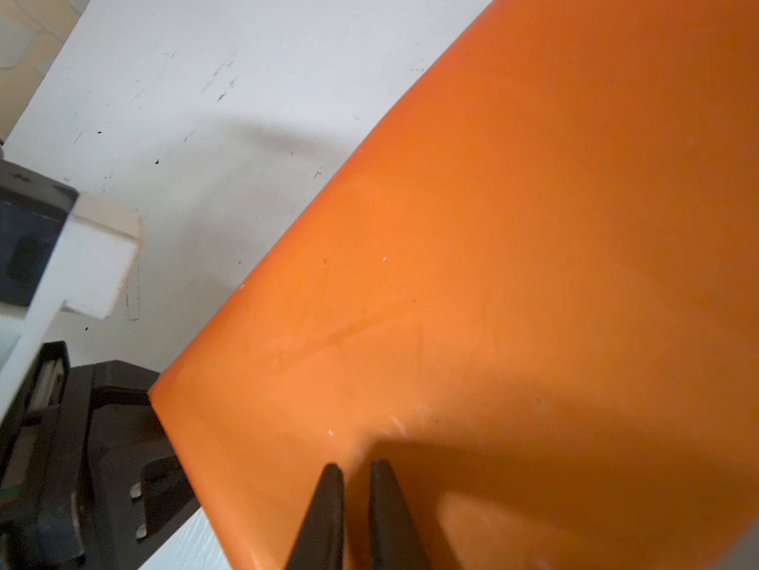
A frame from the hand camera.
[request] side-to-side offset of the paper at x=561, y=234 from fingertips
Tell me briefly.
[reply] About 5.4 cm right, I think.
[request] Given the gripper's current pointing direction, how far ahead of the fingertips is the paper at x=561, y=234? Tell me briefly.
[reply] 2.7 cm along the approach axis.
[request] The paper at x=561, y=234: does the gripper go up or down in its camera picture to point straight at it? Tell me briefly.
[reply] Up.
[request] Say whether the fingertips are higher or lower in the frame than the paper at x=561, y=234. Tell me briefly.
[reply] The fingertips are lower in the frame.
